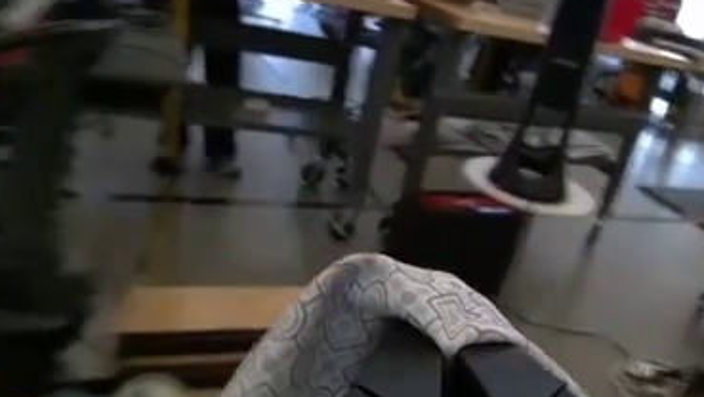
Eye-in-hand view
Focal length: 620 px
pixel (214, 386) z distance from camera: 2 feet
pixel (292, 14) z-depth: 10 feet
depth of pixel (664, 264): 10 feet
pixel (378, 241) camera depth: 9 feet
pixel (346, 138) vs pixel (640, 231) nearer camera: pixel (346, 138)
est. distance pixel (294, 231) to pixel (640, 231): 7 feet
